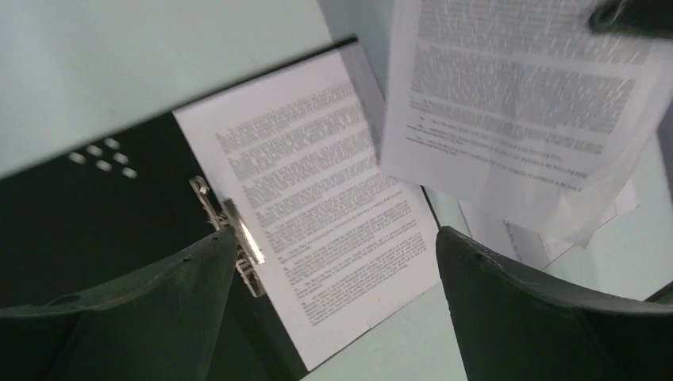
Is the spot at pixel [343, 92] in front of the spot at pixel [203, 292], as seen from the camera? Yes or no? No.
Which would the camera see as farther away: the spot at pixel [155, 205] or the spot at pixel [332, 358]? spot at pixel [332, 358]
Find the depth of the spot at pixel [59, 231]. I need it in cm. 29.5
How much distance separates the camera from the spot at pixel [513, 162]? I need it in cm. 29.3
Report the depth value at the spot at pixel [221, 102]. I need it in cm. 33.5
